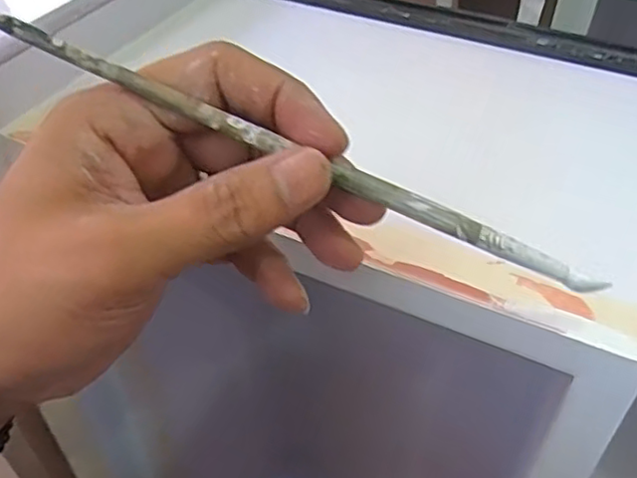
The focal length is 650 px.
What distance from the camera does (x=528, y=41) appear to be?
0.39 m

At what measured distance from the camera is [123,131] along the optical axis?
0.20 metres

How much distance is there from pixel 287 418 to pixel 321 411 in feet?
0.13

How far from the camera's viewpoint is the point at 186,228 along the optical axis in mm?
182

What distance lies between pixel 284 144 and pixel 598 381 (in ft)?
0.49

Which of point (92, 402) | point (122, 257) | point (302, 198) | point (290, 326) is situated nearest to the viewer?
point (122, 257)

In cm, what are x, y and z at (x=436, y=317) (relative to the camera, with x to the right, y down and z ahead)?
(4.8, 3.2, 26.5)

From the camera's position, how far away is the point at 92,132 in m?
0.19

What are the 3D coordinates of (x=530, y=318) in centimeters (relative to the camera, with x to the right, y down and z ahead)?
(7.9, 2.9, 24.3)

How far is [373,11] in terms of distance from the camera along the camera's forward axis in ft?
1.40

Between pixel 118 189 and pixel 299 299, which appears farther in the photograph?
pixel 299 299

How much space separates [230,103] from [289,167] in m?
0.03

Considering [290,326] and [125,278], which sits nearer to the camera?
[125,278]

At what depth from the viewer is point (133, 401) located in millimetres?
500

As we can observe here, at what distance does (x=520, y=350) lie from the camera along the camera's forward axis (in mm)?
256

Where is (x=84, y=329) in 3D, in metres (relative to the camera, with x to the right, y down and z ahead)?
(-0.066, 0.025, 0.186)

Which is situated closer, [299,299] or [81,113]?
[81,113]

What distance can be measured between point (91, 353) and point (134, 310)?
0.02m

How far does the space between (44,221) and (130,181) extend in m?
0.03

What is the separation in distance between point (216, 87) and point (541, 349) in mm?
156

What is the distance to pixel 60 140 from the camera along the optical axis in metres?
0.19

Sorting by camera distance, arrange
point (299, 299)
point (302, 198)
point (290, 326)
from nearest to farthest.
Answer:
point (302, 198)
point (299, 299)
point (290, 326)

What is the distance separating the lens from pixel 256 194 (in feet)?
0.62
